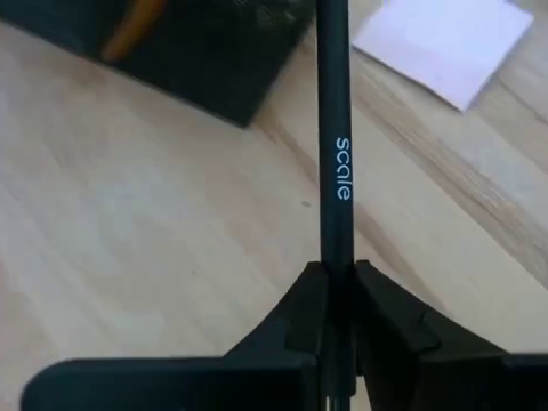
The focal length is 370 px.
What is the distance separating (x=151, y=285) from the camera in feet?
0.575

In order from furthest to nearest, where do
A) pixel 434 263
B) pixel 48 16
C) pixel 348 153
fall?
pixel 48 16 > pixel 434 263 > pixel 348 153

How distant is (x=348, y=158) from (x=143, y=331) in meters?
0.124

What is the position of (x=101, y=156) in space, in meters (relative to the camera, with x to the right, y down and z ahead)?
(-0.090, -0.025, 0.199)

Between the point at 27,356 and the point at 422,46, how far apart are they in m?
0.249

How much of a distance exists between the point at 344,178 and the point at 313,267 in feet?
0.086

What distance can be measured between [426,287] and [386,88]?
108 mm

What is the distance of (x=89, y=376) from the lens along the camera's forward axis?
0.036 m

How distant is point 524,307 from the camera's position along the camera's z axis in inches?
6.19

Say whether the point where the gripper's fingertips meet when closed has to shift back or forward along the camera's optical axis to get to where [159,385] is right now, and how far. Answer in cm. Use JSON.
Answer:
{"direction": "back", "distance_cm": 7.2}

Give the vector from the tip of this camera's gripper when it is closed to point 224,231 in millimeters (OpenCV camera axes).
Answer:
(-42, -8, 72)

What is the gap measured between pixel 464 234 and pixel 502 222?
0.068 ft

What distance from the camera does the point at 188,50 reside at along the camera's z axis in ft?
0.657

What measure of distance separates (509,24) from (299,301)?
0.217 m

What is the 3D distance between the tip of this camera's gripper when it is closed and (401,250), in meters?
0.075

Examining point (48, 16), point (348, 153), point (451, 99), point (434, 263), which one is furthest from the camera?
point (48, 16)

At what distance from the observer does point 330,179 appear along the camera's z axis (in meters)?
0.104

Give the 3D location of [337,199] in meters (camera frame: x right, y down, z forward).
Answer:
(0.018, -0.002, 0.103)

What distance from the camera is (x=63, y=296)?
6.96 inches

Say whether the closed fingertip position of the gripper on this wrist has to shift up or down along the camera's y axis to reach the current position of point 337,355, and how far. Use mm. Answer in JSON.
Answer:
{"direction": "down", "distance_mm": 21}

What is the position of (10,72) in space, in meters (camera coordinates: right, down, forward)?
(-0.150, -0.076, 0.221)

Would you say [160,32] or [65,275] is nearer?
[65,275]

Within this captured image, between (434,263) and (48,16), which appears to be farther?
(48,16)

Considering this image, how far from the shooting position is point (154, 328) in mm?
169

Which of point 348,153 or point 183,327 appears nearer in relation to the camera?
point 348,153

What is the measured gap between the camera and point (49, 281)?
7.07 inches

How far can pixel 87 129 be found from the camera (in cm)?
20.5
